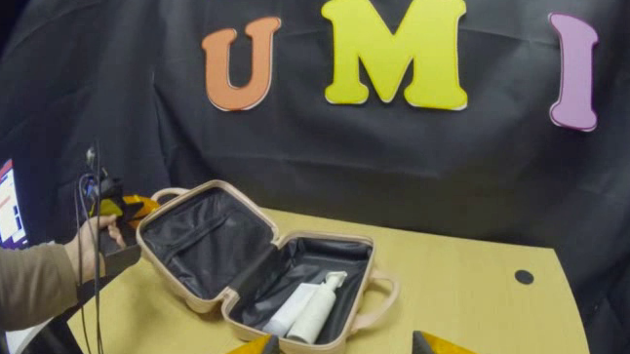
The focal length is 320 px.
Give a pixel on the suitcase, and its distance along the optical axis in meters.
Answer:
[264, 275], 0.611 meters

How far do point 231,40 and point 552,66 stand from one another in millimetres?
916

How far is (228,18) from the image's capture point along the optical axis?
3.014ft

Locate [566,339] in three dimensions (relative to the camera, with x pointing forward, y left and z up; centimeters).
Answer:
(38.9, -47.9, -32.8)

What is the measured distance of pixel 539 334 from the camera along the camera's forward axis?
0.423 m

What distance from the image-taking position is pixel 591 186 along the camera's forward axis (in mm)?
596

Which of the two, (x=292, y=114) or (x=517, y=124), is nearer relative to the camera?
(x=517, y=124)

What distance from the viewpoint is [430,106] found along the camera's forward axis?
0.739 metres

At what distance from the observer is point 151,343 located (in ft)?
1.602

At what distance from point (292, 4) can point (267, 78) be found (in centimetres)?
27.2

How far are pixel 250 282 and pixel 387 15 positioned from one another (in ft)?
2.527

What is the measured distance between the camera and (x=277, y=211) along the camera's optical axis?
106.1cm

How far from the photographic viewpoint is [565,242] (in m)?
0.668

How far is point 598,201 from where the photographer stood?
0.593 metres

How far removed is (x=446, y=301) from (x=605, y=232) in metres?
0.547

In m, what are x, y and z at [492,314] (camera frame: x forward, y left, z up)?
(0.510, -0.353, -0.298)

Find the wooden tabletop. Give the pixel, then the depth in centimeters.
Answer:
(479, 334), 46.8 centimeters

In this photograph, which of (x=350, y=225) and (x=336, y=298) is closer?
(x=336, y=298)
